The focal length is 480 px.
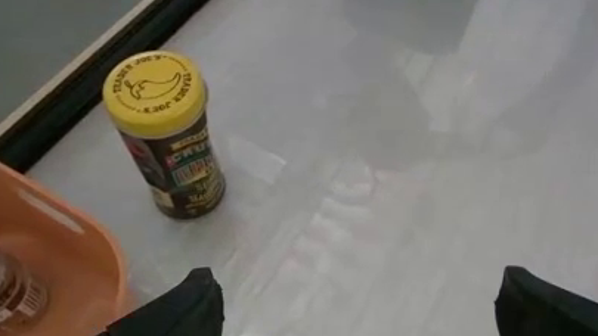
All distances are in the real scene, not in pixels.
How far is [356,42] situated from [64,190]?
0.26 meters

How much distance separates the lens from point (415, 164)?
355mm

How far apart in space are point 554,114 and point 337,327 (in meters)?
0.25

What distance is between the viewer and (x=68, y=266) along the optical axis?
29.8 centimetres

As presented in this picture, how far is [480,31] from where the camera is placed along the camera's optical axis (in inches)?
16.90

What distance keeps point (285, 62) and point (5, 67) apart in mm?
1386

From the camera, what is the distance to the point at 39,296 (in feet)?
0.91

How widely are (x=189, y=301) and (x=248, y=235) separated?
23.7 centimetres

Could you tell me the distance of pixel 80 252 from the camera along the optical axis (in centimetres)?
28.5

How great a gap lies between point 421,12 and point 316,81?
0.13 meters

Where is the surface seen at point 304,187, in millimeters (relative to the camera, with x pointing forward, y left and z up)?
(341, -4, -15)

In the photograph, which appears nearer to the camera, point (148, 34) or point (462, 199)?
point (462, 199)

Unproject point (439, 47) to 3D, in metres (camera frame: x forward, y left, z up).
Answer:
(0.417, -0.121, 0.103)

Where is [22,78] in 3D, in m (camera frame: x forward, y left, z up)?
(1.447, 0.809, 0.259)

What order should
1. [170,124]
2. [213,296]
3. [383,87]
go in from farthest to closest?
[383,87]
[170,124]
[213,296]

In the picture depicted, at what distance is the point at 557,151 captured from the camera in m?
0.37

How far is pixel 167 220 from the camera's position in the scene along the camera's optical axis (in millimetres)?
325

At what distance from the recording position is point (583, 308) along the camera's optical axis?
3.06 inches

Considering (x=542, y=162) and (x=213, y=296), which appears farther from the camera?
(x=542, y=162)

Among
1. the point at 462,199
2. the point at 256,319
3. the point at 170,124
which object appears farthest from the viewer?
the point at 462,199

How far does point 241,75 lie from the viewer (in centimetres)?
39.2

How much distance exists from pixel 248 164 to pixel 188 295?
264 mm
